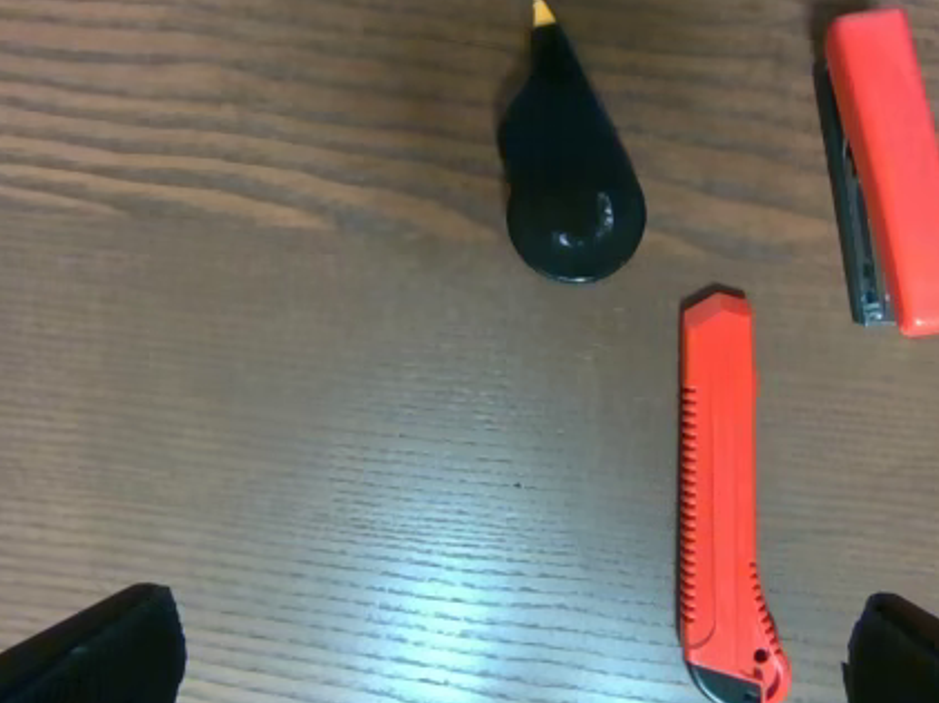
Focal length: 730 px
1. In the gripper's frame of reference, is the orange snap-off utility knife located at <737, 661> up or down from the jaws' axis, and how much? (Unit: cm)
13.1 down
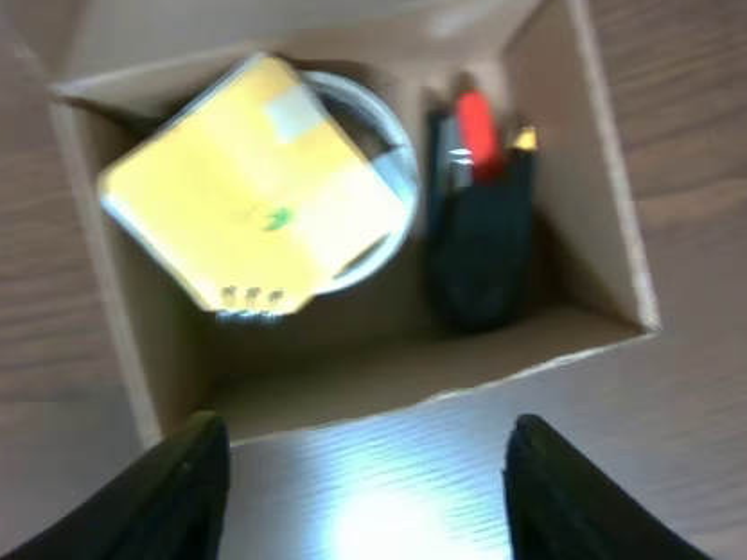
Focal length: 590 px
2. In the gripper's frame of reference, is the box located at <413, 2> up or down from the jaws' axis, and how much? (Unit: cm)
5.6 up
